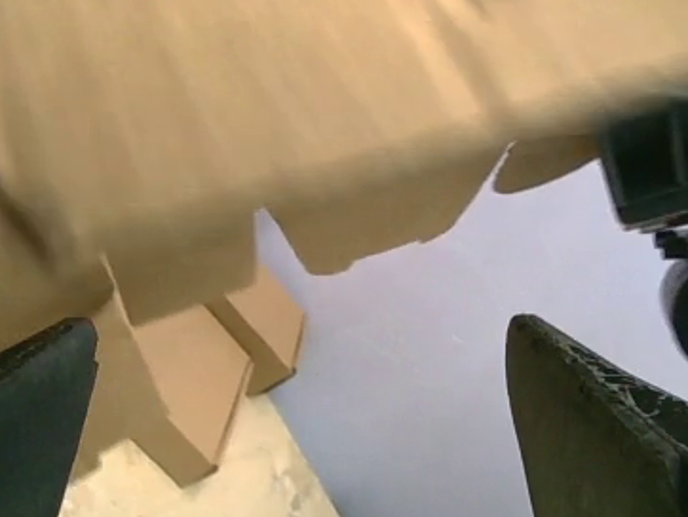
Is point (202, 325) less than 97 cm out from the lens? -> Yes.
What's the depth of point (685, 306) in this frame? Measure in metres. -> ~0.336 m.
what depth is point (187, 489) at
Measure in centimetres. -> ~54.4 cm.
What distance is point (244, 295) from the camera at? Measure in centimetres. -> ~64.8 cm.
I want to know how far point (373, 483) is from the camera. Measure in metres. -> ~0.748 m.
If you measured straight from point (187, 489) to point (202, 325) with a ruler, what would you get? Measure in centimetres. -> ~12.8 cm.
